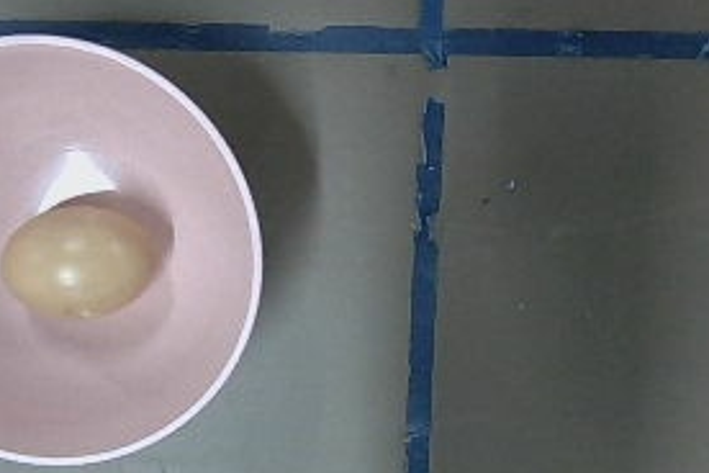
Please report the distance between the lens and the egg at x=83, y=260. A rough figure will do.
43 cm.
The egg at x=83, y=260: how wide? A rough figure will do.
6 cm.
